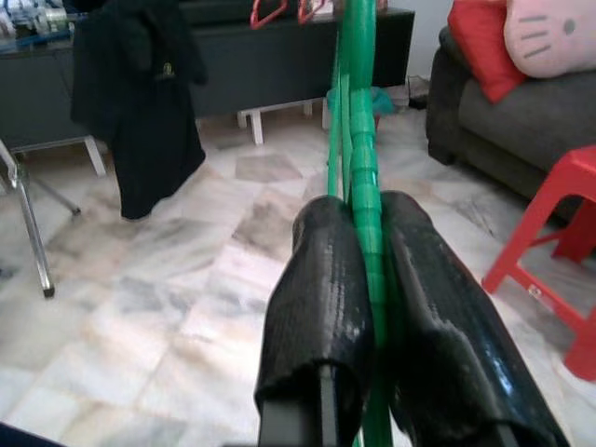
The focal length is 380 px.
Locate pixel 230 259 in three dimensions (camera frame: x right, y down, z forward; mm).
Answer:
(-219, 125, 1175)

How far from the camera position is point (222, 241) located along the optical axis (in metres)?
1.24

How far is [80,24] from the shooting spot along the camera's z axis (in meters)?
0.82

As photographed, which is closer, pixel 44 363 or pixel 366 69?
pixel 366 69

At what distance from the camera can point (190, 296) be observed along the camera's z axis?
3.460 feet

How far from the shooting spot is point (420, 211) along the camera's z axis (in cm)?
8.2

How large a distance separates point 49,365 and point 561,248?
4.726 ft

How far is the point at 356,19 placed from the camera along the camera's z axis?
0.307 ft

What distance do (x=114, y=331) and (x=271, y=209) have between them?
2.123ft

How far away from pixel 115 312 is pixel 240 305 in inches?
13.53

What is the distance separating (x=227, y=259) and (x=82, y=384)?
49.2cm

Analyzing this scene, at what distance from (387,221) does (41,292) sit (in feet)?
4.20

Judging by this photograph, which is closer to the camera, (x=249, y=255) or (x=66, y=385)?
(x=66, y=385)

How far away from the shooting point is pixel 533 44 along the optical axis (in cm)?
113.9

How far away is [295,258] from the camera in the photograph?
0.07 metres

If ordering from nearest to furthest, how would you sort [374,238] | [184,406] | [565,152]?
1. [374,238]
2. [184,406]
3. [565,152]

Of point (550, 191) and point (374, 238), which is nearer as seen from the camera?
point (374, 238)

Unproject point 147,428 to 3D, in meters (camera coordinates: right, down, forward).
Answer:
(-0.319, 0.437, 0.776)

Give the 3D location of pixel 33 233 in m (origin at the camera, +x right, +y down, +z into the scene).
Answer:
(-0.758, 0.039, 1.051)

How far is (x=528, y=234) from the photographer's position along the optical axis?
3.027 ft

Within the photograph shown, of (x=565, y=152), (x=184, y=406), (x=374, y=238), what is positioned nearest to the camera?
(x=374, y=238)

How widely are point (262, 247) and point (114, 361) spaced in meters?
0.52

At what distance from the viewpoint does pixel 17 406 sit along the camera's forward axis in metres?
0.82
